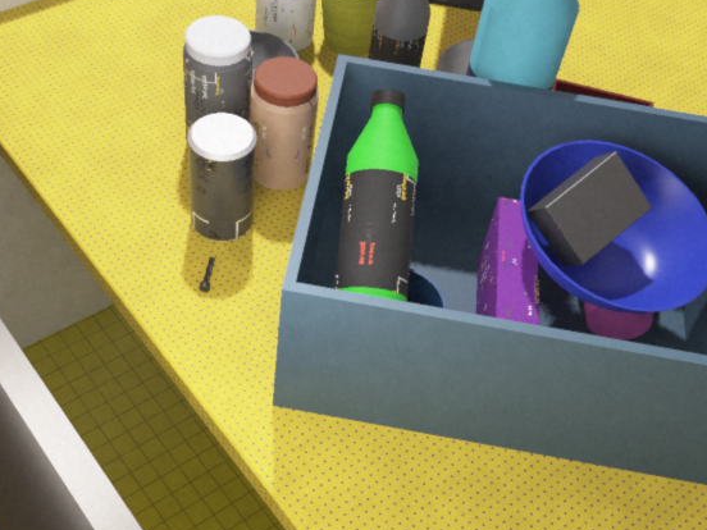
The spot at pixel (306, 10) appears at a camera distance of 46 inches.
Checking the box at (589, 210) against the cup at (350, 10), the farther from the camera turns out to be the cup.
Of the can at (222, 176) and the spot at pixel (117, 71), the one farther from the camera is the spot at pixel (117, 71).
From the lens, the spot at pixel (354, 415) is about 34 inches away.
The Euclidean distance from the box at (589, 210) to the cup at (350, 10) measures 17 inches.
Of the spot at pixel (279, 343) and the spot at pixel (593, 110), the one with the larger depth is the spot at pixel (593, 110).
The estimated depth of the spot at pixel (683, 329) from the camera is 38 inches.
